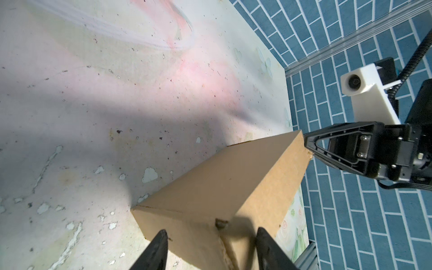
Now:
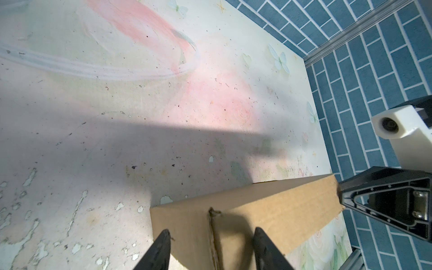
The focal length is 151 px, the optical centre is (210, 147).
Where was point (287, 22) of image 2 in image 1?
[275, 31]
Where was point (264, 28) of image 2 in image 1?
[255, 30]
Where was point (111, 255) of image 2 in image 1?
[85, 220]
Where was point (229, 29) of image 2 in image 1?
[225, 21]
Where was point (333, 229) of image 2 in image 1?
[296, 222]
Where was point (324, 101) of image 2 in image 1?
[298, 110]
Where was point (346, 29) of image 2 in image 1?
[321, 49]
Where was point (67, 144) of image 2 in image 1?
[42, 90]
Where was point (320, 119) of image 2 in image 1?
[294, 125]
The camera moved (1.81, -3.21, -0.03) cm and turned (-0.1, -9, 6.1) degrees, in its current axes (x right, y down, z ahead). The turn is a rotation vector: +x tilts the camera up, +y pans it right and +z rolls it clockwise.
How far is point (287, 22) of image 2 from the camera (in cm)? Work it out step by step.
In image 1: (275, 31)
Lens distortion: small, but non-square pixels can throw off triangulation
Depth ≈ 52.5 cm
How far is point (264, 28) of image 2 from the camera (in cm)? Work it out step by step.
In image 1: (255, 30)
Lens distortion: small, but non-square pixels can throw off triangulation
Depth ≈ 53.3 cm
